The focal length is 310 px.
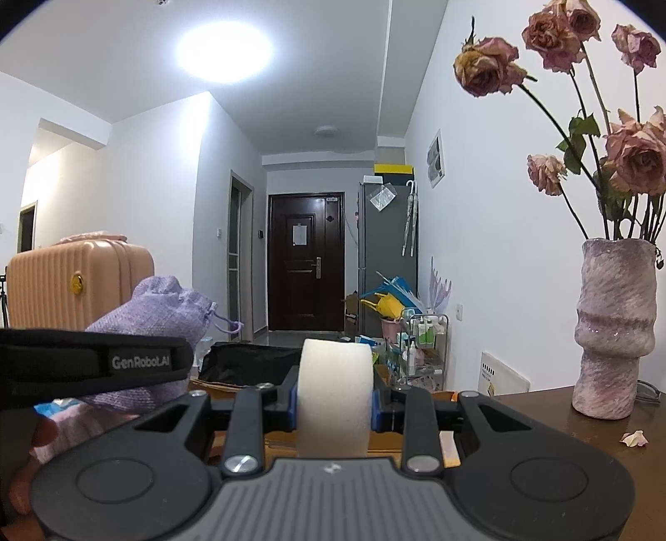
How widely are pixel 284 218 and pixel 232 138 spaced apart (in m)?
1.697

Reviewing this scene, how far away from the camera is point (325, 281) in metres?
4.669

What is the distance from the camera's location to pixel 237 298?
3.761 metres

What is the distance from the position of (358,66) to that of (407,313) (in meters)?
2.142

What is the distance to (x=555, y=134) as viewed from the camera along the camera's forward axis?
62.3 centimetres

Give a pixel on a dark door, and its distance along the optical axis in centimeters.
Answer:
(306,258), 466.2 centimeters

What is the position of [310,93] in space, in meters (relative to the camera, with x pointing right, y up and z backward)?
(-0.235, 2.065, -2.586)

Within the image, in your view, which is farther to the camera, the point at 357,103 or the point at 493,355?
the point at 357,103

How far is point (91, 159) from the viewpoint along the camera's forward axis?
244.4cm

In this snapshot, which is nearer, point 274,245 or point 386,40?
point 386,40

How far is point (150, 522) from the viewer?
0.110ft

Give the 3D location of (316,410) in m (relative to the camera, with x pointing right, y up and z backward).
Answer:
(-0.006, -0.038, -0.103)

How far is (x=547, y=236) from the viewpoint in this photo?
0.759 metres

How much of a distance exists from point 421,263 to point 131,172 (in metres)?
2.968

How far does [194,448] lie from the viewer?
2.55 inches

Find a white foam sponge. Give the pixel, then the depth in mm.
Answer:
(335, 395), 106 mm

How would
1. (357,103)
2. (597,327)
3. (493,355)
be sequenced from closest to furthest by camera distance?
(597,327) < (493,355) < (357,103)

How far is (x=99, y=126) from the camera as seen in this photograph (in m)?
2.254

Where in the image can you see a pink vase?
[612, 329]

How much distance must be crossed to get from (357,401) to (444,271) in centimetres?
198.2

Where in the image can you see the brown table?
[583,420]
